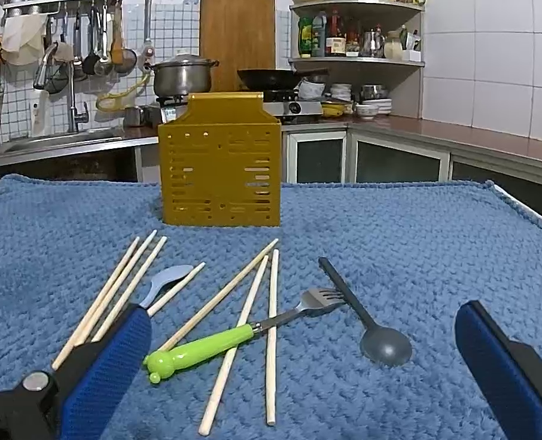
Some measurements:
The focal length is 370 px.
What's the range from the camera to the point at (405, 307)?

About 289mm.

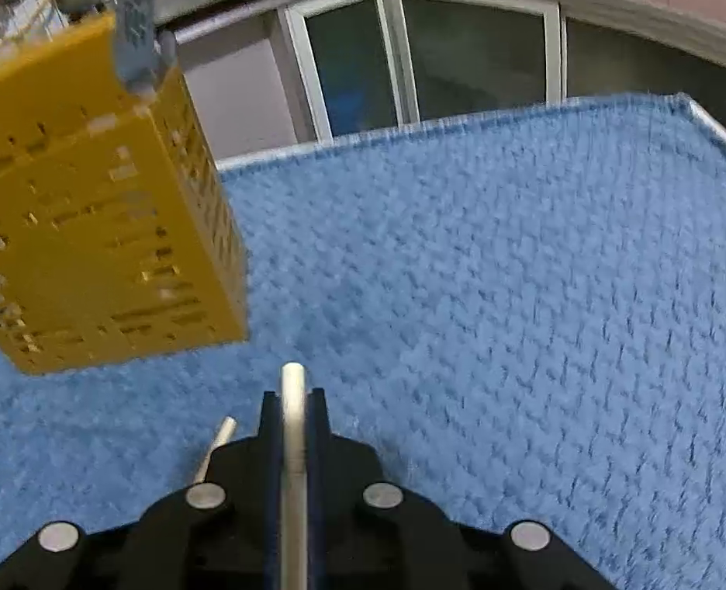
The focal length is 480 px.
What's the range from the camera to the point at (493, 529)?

About 159mm.

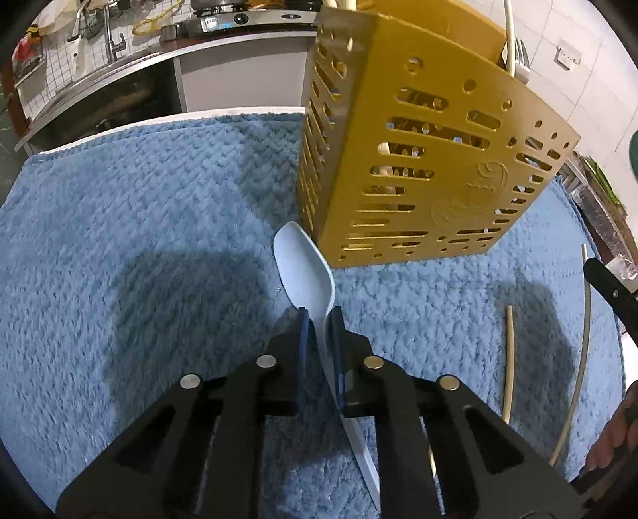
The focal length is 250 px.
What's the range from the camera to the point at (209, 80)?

About 645mm.

